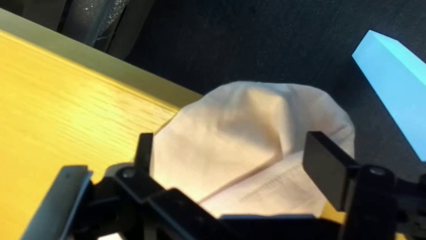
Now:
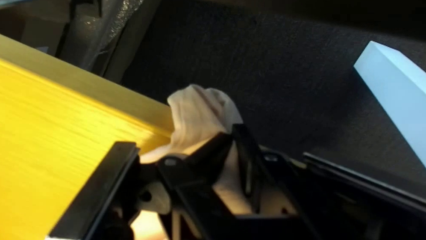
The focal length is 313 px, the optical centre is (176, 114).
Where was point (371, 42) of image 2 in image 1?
[369, 32]
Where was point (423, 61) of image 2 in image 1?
[422, 51]
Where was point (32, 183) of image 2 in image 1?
[19, 148]
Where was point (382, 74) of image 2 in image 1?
[379, 62]
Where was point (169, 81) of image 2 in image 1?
[169, 71]
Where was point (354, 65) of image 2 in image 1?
[353, 55]
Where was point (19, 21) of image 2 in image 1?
[17, 4]
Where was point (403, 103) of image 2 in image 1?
[397, 89]
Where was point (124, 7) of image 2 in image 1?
out of view
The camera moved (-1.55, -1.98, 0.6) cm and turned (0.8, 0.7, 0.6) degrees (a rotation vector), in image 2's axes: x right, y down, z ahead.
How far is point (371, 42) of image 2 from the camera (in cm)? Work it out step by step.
In image 1: (369, 32)
Lens distortion: small
With the camera's turn undone = (369, 32) rotated by (-0.8, -0.7, -0.6) degrees = (362, 35)
Shift in x = 362 - 371 = -9 px, too small to triangulate
Estimated depth ≈ 76.5 cm
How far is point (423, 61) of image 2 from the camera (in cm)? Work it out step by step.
In image 1: (422, 51)
Lens distortion: small
With the camera's turn undone = (422, 51) rotated by (-0.8, -0.7, -0.6) degrees = (415, 54)
Shift in x = 415 - 423 = -8 px, too small to triangulate
Estimated depth ≈ 77.6 cm
